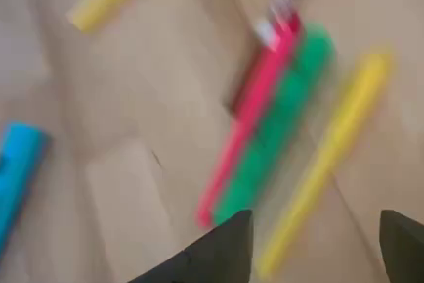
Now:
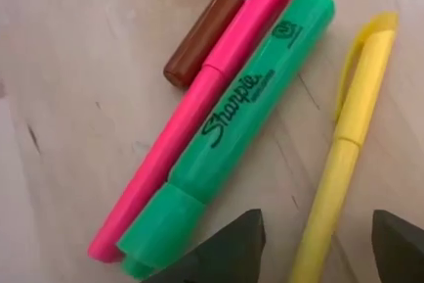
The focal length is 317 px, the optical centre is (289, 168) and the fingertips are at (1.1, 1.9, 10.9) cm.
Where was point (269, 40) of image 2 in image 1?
[289, 76]
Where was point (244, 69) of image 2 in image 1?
[279, 100]
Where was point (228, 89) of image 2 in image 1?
[266, 113]
